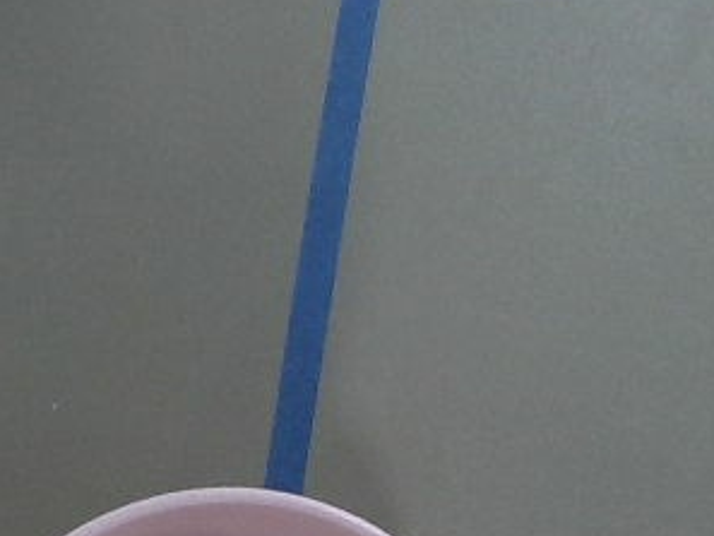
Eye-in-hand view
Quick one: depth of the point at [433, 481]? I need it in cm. 28.0 cm
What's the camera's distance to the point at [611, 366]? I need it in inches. 11.4 in
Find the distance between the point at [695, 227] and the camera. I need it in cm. 29.5 cm
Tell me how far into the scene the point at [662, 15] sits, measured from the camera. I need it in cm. 30.3 cm
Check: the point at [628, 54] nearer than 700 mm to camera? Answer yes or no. yes
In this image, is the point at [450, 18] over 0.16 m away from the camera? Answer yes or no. yes
